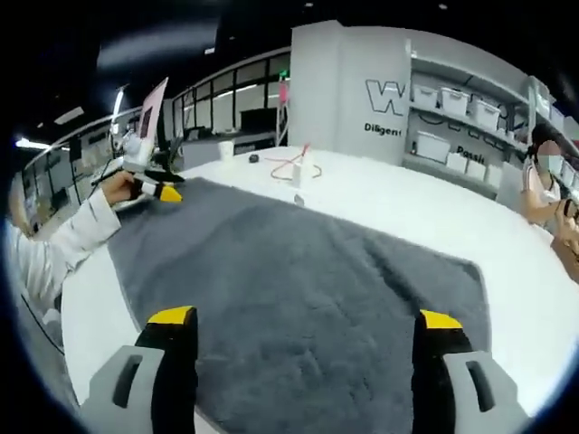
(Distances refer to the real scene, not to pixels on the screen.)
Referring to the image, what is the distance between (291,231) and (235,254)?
96 millimetres

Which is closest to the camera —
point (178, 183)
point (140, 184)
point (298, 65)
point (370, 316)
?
point (370, 316)

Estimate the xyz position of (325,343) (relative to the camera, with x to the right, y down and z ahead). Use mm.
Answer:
(24, 105, 145)

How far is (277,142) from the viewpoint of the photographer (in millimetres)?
2593

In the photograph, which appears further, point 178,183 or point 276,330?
point 178,183

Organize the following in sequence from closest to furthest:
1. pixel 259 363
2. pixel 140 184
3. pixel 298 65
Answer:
pixel 259 363
pixel 140 184
pixel 298 65

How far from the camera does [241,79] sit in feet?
10.02

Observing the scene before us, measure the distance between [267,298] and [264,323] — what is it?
3.0cm

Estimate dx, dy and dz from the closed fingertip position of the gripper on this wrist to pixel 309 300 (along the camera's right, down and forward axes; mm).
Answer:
(1, 24, 61)

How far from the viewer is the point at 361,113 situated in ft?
6.97

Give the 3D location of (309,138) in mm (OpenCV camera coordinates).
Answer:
(165, -1213, 2515)

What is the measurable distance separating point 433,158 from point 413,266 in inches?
81.37

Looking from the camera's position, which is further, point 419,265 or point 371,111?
point 371,111

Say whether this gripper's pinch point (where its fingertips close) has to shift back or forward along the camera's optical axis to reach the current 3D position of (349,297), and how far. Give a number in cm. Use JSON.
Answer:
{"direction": "forward", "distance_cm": 6.3}

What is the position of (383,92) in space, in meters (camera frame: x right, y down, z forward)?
(1.092, -1.699, 1.854)

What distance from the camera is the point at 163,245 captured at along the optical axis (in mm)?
253

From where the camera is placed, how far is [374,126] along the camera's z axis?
212.8 centimetres

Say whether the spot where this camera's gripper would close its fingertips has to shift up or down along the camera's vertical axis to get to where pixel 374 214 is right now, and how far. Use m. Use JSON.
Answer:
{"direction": "up", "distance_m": 0.075}

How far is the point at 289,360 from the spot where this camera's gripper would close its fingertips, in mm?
61

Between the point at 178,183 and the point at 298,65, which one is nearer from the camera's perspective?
the point at 178,183

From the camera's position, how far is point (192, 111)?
4011 mm

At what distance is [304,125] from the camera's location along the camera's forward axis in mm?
2449

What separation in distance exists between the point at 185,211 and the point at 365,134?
2.48 m

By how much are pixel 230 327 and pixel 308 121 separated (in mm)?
2736

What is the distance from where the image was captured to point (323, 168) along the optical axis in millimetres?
667

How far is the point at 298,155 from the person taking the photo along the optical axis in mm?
891

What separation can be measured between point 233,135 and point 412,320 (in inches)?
106.14
